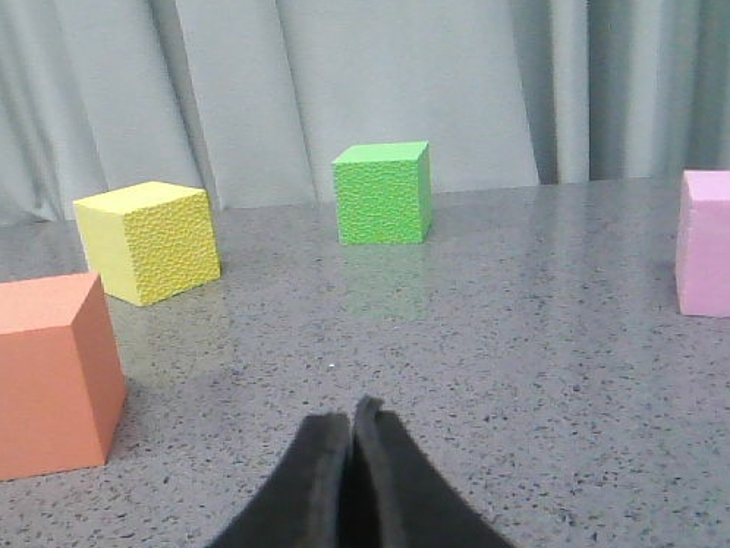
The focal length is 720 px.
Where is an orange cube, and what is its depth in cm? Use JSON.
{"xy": [13, 365], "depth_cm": 26.6}
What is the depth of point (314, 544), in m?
0.077
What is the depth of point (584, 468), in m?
0.257
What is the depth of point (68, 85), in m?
0.635
